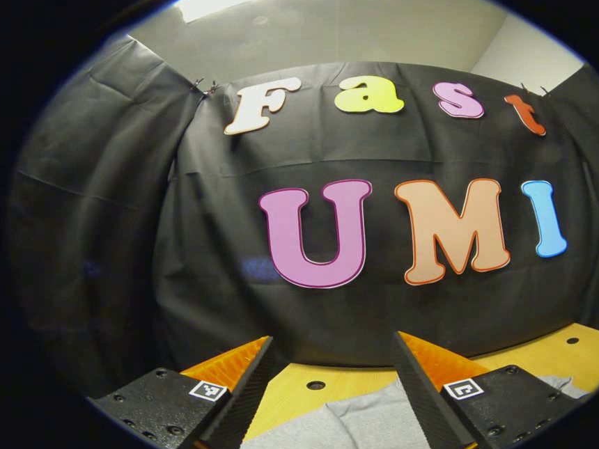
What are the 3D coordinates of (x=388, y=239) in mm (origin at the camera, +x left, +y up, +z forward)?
(-237, -43, 563)

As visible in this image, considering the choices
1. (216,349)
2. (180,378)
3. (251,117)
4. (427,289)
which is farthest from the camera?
(251,117)

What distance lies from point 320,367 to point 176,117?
1216 mm

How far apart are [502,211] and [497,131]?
1.322 ft

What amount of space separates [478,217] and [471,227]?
0.05m

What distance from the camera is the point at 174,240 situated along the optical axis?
2.307 feet

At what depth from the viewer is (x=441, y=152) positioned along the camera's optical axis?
0.58 metres

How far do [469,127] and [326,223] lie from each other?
2.226 ft

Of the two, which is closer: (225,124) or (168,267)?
(168,267)

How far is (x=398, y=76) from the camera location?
0.69m

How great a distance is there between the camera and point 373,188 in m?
0.60

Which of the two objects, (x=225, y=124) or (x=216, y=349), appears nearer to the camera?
(x=216, y=349)

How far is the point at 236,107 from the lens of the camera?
0.84 m

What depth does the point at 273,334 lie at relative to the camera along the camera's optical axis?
0.62m

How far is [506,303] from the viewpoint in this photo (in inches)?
16.11

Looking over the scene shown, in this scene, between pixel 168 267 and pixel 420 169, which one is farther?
pixel 168 267

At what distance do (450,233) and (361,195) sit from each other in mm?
285

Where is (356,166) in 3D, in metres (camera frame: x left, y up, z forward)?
(-0.164, 0.198, 0.628)

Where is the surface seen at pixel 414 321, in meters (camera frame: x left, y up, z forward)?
(-0.314, -0.309, 0.509)

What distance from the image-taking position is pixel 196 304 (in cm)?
64.5

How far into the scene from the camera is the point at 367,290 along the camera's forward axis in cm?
55.6

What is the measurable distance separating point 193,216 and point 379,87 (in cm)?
88.6

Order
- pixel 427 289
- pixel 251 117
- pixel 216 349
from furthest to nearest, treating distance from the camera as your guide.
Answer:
pixel 251 117, pixel 216 349, pixel 427 289
